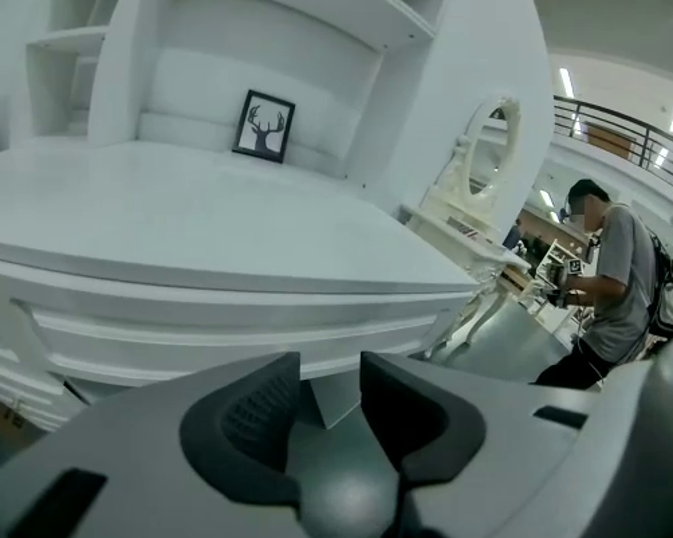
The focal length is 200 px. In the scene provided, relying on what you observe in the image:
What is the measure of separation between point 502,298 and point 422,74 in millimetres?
1539

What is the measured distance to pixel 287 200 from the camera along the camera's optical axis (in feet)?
1.052

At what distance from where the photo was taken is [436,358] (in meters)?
1.364

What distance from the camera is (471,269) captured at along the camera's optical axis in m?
0.712

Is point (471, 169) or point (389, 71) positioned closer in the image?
point (389, 71)

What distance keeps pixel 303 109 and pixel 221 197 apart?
0.543 m

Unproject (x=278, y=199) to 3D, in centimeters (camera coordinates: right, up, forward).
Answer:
(-9.4, 11.2, 30.9)

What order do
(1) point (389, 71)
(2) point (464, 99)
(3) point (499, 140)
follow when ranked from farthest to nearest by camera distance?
(3) point (499, 140)
(2) point (464, 99)
(1) point (389, 71)

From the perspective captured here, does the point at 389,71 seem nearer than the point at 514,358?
Yes

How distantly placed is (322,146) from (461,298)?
657mm

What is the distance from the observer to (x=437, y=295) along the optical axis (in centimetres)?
27.2

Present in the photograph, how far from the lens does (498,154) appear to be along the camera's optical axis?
111.5cm

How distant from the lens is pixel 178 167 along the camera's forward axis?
30.2cm

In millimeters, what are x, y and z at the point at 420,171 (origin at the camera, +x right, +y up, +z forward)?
(415, 479, 894)

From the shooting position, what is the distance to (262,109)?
500mm

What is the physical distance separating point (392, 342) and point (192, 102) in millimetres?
800

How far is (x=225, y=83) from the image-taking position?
0.424 m

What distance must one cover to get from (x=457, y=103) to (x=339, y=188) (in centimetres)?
82.8

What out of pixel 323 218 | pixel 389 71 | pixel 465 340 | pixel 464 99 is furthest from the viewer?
pixel 465 340

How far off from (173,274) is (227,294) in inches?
1.60

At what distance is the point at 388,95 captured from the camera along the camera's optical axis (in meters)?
0.513

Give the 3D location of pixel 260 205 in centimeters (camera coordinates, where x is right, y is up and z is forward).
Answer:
(-10.4, 8.6, 26.0)

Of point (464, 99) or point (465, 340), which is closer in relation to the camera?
point (464, 99)
